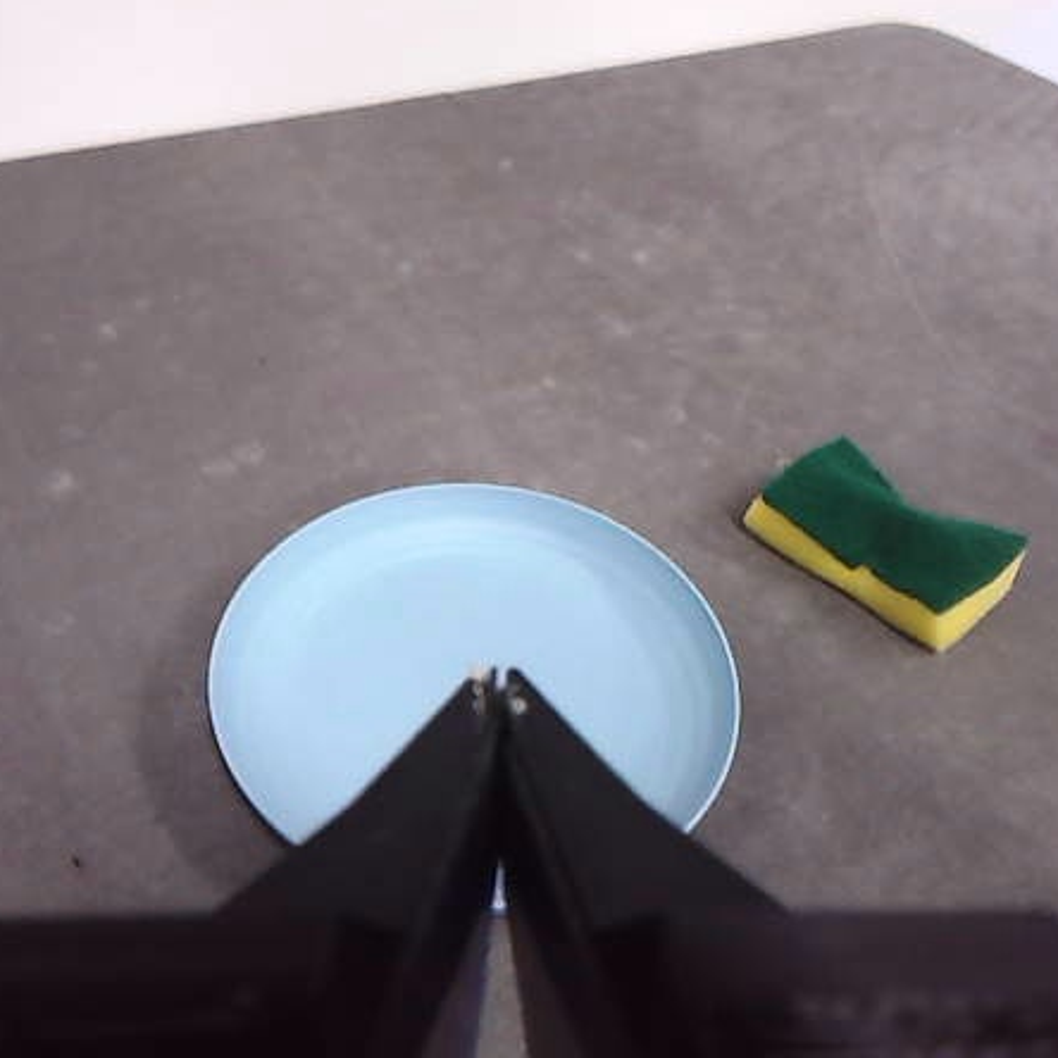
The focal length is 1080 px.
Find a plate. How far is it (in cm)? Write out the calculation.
Location: (413, 587)
Endpoints: (207, 667), (731, 651)
Size in the image = sqrt((731 - 207)^2 + (667 - 651)^2) = 524 px
True size ≈ 20.8 cm
Depth = focal length * true size / size in the image = 1080 * 20.8 / 524 = 42.9 cm
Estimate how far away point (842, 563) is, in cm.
48.7
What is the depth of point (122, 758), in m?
0.401
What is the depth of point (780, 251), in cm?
73.3
